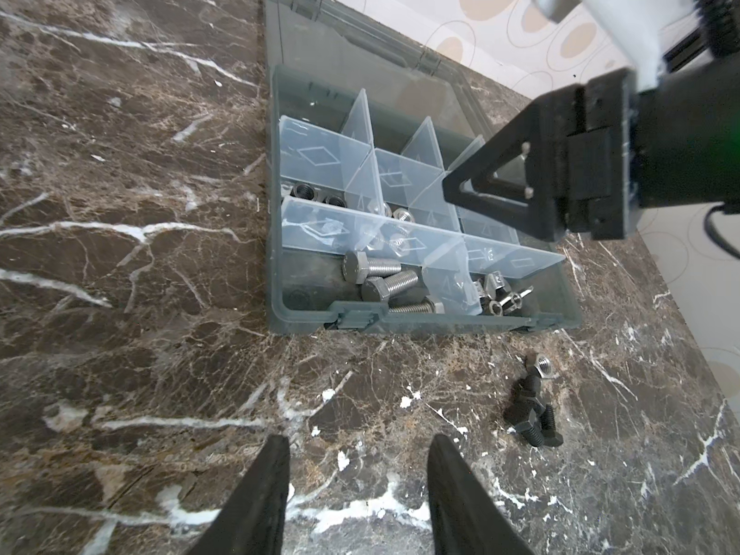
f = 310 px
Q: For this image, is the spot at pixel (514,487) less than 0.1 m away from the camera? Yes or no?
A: no
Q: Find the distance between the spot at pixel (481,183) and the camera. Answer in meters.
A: 0.209 m
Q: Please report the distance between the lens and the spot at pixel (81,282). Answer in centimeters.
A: 17.1 cm
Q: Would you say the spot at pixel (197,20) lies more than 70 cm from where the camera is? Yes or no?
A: no
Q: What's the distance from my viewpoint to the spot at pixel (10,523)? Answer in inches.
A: 5.1 in
